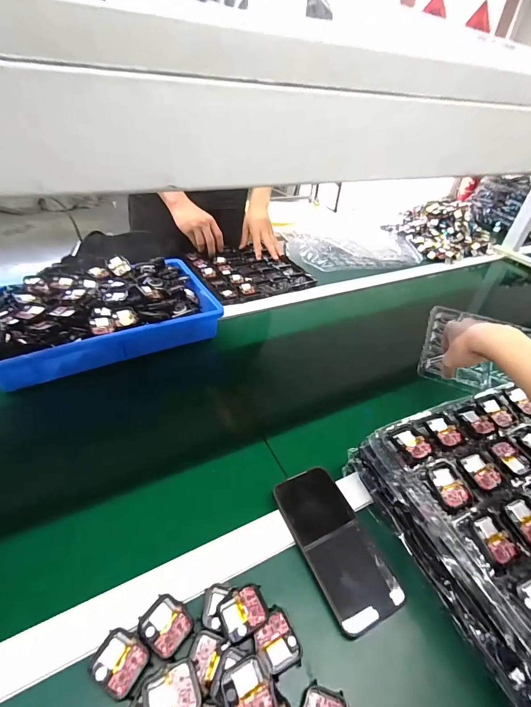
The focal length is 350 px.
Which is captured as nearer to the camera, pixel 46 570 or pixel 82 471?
pixel 46 570

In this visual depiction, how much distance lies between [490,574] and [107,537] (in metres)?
0.400

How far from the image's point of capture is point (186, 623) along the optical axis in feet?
1.050

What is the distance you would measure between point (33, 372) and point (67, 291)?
6.10 inches

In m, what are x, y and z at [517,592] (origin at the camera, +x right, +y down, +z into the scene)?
(0.207, 0.197, 0.286)

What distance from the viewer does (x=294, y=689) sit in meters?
0.296

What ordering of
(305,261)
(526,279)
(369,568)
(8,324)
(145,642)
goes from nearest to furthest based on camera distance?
(145,642) → (369,568) → (8,324) → (305,261) → (526,279)

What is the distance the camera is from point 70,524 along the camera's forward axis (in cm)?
40.0

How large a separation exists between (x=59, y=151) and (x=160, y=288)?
1.036ft

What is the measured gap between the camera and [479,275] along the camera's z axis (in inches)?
47.09

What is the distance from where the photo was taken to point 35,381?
50.8 centimetres

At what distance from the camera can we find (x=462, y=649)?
32.7 cm

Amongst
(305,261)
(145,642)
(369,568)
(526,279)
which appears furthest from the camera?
(526,279)

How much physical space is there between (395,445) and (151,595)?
0.961 feet

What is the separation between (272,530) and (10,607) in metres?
0.276

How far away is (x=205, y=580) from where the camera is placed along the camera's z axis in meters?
0.346

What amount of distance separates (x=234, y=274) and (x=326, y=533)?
2.074ft

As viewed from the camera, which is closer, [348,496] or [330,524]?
[330,524]

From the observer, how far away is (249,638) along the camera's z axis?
311mm

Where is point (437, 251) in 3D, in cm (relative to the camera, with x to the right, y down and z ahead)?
(51.0, -30.3, 103.3)

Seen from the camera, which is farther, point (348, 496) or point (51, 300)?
point (51, 300)

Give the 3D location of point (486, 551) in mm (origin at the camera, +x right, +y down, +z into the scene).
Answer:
(197, 177, 310)

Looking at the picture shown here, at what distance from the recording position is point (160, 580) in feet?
1.136
